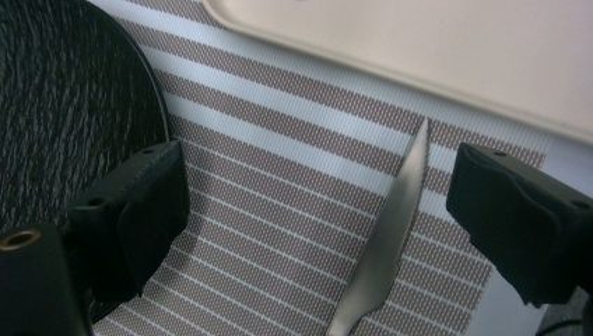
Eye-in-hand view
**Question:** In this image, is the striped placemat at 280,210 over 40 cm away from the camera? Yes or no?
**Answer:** No.

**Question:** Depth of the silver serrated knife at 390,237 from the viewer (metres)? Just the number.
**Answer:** 0.157

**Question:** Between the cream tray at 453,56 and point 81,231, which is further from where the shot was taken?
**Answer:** cream tray at 453,56

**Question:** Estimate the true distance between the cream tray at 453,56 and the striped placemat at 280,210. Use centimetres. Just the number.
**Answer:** 11.9

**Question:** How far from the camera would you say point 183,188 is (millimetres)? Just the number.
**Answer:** 94

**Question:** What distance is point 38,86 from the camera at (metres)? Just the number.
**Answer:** 0.195

